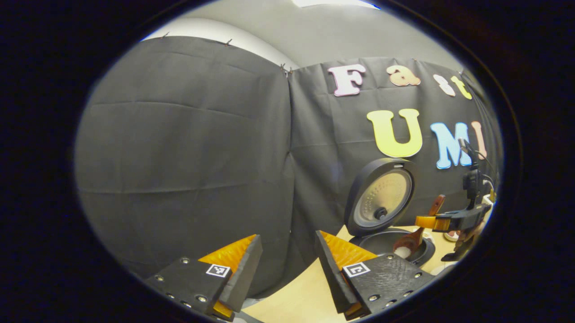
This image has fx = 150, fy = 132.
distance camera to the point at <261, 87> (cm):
83.0
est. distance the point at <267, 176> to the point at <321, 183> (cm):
36.1
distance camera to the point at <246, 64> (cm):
73.6
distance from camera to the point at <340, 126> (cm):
85.0
